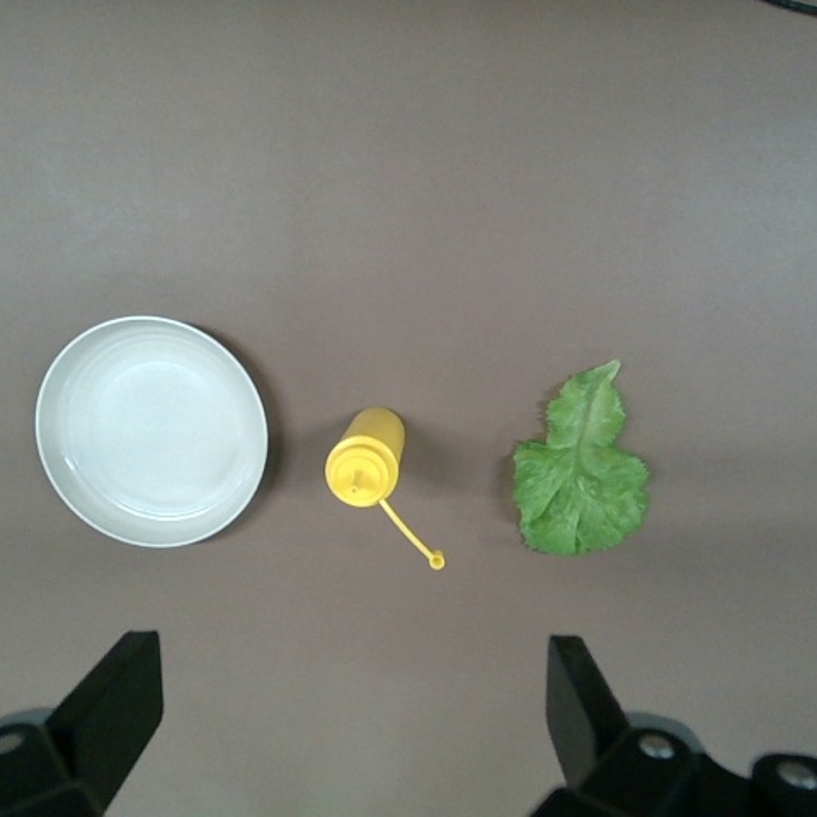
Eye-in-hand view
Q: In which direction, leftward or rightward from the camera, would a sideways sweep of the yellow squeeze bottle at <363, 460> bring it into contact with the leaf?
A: Rightward
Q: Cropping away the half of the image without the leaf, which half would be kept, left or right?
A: Right
